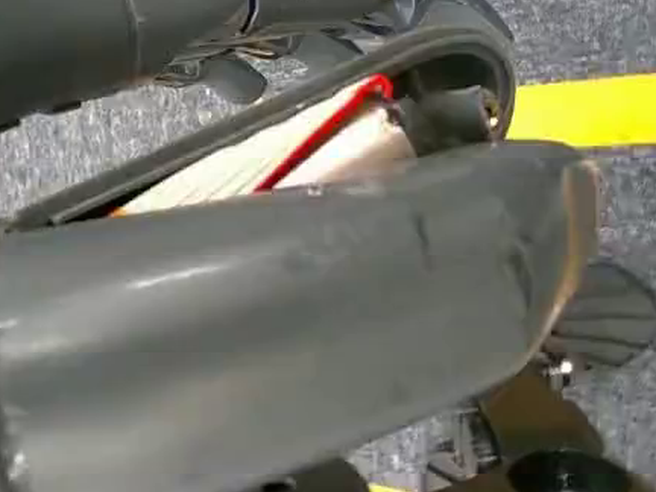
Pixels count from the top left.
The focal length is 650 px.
Operator: Which is nearer to us in this shot, pixel (111, 151) or pixel (597, 327)?
Robot: Pixel (597, 327) is closer to the camera.
Operator: what's the real distance pixel (647, 239) to pixel (643, 372)
Robot: I get 132 millimetres.
Operator: Compute the norm of the vector from pixel (617, 486) to pixel (597, 327).
Robot: Somewhere around 384 millimetres.
Operator: what depth is pixel (646, 166) at
Robot: About 599 millimetres.
Operator: How far into the scene is pixel (647, 239), counting from the camera?
Robot: 609 millimetres from the camera.
Operator: depth check: pixel (617, 486) beyond pixel (643, 372)?
Robot: No.
